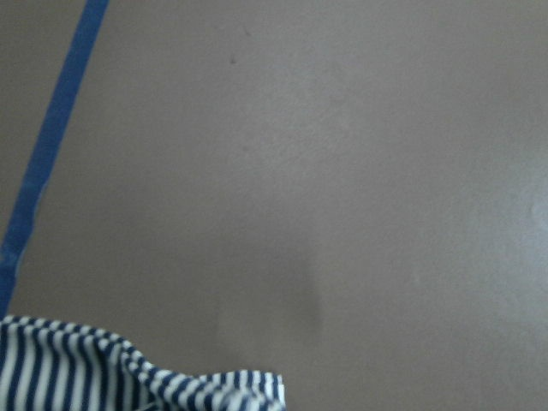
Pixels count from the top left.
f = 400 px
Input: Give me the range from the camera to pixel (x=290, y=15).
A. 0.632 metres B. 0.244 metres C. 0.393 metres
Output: B
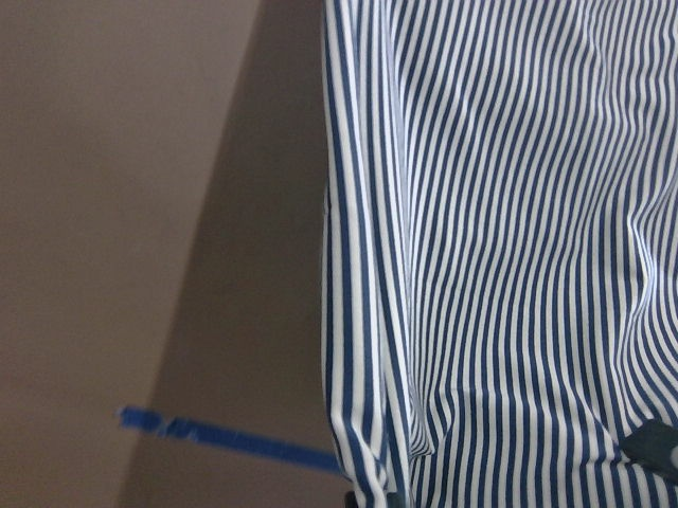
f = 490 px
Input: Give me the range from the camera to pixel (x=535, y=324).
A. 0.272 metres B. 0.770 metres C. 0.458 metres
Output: A
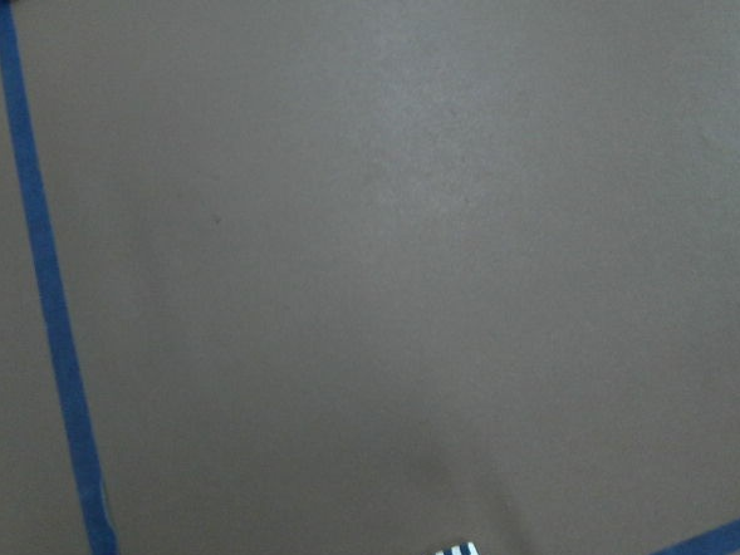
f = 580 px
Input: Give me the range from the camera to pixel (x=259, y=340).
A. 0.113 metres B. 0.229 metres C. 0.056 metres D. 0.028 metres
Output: B
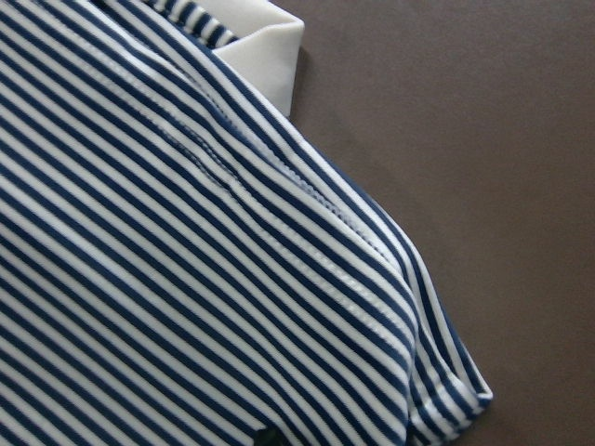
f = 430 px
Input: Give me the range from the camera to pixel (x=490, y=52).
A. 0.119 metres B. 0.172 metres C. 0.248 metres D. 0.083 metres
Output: B
